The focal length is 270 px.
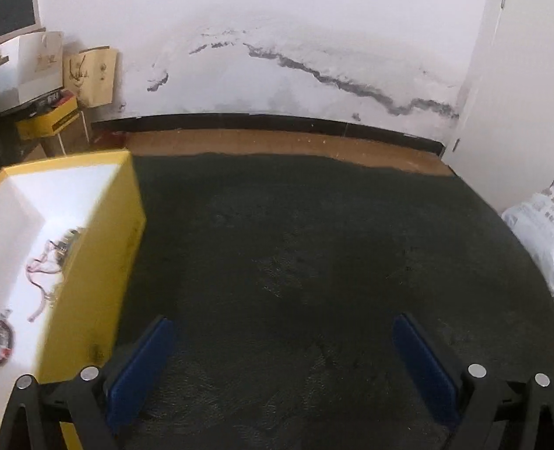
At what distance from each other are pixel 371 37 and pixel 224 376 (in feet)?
5.51

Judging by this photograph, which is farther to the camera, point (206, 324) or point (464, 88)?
point (464, 88)

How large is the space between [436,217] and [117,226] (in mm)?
476

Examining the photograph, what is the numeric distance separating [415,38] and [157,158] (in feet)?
5.37

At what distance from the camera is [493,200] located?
1.24 meters

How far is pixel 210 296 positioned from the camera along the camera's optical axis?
26.4cm

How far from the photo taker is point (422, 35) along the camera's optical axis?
3.790ft

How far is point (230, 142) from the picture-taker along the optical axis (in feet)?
4.72

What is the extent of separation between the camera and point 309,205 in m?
0.39

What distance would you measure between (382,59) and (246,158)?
139.4 cm

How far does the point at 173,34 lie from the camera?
1.11 metres

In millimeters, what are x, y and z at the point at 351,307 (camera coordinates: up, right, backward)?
(-89, 81, -273)

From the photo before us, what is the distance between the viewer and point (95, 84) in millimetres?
1067

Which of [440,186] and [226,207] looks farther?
[440,186]

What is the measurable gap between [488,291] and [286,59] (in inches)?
57.38

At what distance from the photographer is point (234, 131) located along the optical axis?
1.54m

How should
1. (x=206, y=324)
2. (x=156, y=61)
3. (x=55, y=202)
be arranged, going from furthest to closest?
(x=156, y=61) > (x=55, y=202) > (x=206, y=324)

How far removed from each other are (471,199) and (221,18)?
140.3 centimetres

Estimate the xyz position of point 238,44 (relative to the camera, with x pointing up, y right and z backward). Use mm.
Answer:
(982, -210, -1217)

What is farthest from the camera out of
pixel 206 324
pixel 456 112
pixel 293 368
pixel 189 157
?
pixel 456 112

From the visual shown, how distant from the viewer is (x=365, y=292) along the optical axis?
0.29m

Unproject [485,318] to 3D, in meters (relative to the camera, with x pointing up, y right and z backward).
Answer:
(-0.124, 0.286, -0.270)

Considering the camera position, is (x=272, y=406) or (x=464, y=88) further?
(x=464, y=88)
